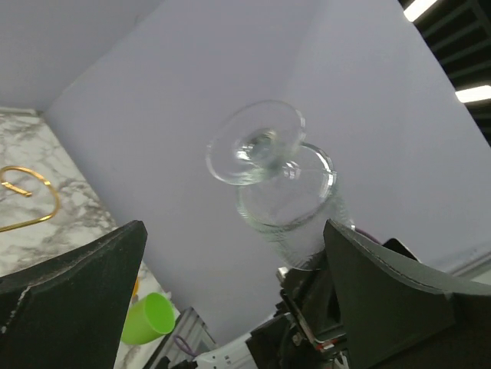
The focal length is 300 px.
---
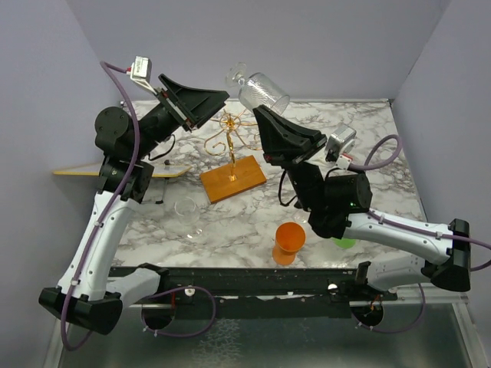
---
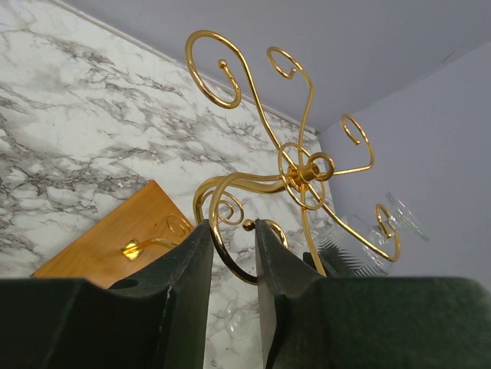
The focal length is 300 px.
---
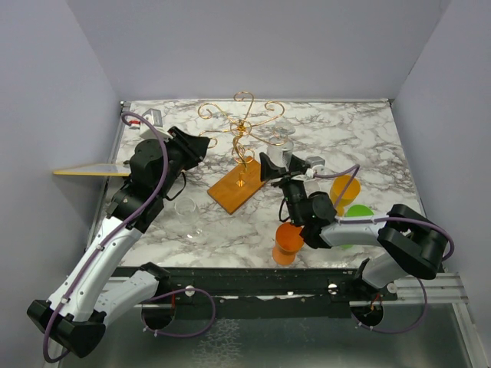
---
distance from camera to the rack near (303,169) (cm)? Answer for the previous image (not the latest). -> Roughly 23.0 cm
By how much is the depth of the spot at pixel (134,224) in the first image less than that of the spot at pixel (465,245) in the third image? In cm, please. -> 54.9 cm
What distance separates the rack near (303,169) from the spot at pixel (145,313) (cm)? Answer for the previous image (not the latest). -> Roughly 19.2 cm
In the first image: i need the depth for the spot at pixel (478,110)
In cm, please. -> Roughly 224.9 cm
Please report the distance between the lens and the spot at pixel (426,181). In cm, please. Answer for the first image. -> Roughly 75.4 cm
